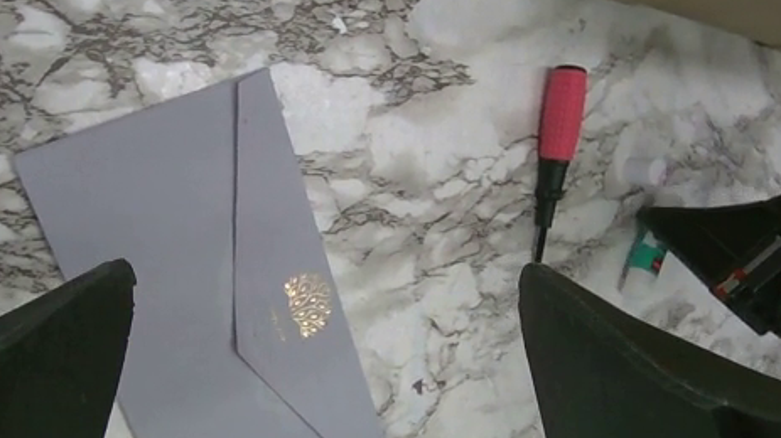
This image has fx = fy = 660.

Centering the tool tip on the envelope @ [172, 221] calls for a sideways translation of 6.9 centimeters to the left.
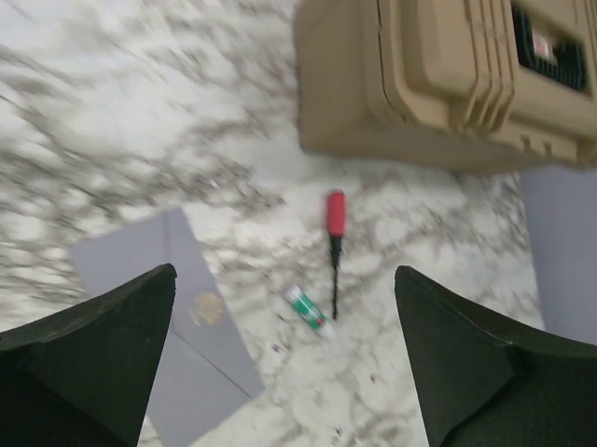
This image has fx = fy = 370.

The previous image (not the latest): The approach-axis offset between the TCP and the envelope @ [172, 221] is 8.7 centimeters.
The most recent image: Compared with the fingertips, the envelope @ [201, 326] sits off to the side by 9.6 centimeters to the left.
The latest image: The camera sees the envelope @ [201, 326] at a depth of 37.4 centimeters.
